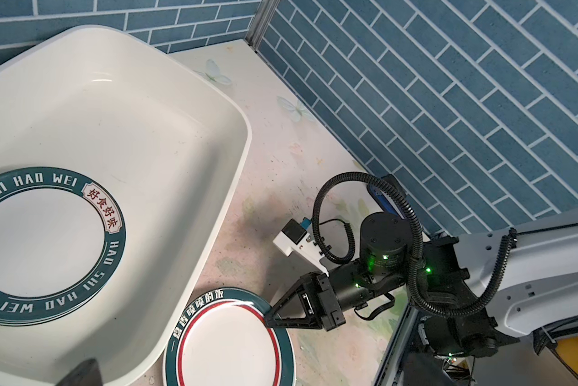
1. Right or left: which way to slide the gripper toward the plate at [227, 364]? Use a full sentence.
To reach the plate at [227, 364], the hand has to go left.
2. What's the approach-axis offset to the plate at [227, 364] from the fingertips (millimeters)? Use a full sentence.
The approach-axis offset between the TCP and the plate at [227, 364] is 211 mm.
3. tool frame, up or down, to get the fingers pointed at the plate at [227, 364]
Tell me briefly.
Shift down.
